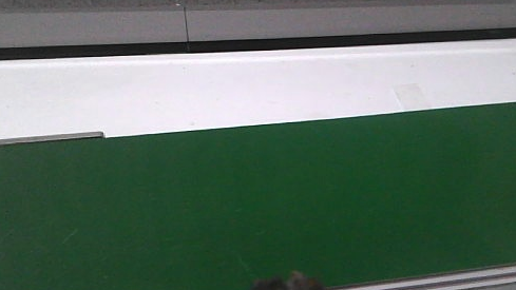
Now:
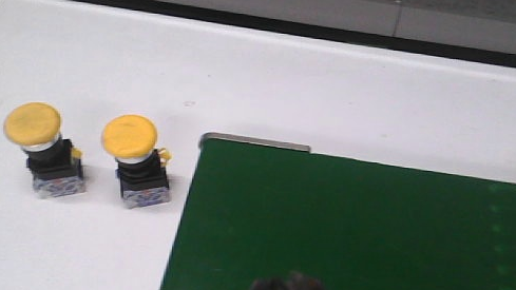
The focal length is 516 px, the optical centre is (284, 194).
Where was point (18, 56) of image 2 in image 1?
out of view
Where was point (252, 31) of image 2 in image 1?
[48, 60]
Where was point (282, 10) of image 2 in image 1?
[72, 34]
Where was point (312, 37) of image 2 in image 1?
[111, 55]
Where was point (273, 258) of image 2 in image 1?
[78, 237]
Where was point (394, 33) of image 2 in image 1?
[187, 38]
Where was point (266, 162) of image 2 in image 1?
[61, 156]
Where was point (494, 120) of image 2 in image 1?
[290, 92]
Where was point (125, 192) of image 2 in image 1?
out of view
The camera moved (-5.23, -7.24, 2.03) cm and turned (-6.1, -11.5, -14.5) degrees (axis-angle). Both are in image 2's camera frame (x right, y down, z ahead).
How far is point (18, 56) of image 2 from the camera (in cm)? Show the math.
Same point in image 1: out of view, so can't triangulate
Depth by eye ≈ 50.1 cm
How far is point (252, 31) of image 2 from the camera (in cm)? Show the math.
Same point in image 1: (48, 60)
Lens distortion: small
With the camera's turn undone = (48, 60) rotated by (6.1, 11.5, 14.5) degrees = (203, -31)
Shift in y = -31 - 31 = -62 px
Pixels from centre = -31 - 194 = -225 px
Depth = (focal length × move down - pixels from centre × move ahead) / shift = (516 × (-7.24) - (-225) × 2.03) / (-62) = (-3735.84 - (-456.75)) / (-62) = -3279.09 / (-62) = 52.9 cm
